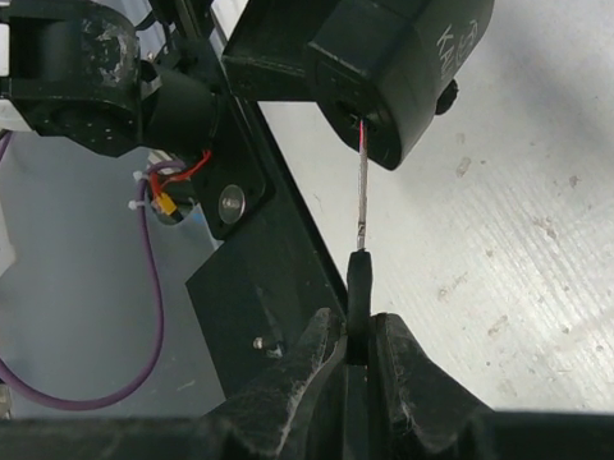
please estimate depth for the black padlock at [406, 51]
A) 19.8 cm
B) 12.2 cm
B
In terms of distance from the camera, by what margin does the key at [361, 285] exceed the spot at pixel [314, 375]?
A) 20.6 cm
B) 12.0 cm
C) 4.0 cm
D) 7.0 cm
C
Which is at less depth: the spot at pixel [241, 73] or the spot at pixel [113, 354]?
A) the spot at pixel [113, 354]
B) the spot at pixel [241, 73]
B
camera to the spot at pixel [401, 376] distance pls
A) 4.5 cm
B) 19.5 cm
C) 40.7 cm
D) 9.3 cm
D
